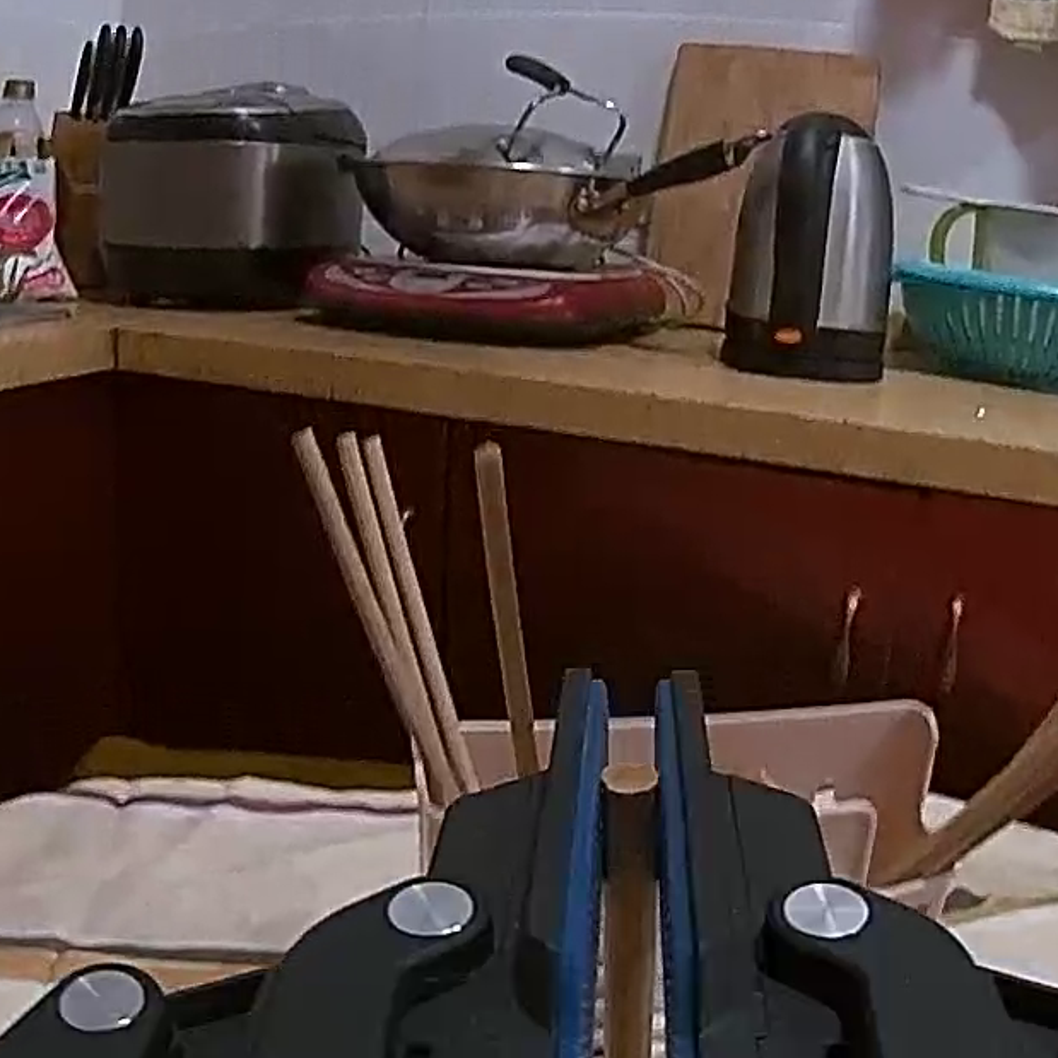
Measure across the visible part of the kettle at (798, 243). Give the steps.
Actual size ≈ 13.4 cm
Edge pixels: (737, 236), (890, 254)
Apparent size = √((890 - 737)² + (254 - 236)²) = 154 px
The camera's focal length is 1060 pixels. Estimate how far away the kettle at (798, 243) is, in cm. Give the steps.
Distance from the camera = focal length · actual size / apparent size = 1060 · 13.4 / 154 = 92.2 cm
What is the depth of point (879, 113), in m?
1.203
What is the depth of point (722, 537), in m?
0.758
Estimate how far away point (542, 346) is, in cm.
93.5
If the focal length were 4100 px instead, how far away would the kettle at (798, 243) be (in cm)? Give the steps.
Distance from the camera = focal length · actual size / apparent size = 4100 · 13.4 / 154 = 356.8 cm
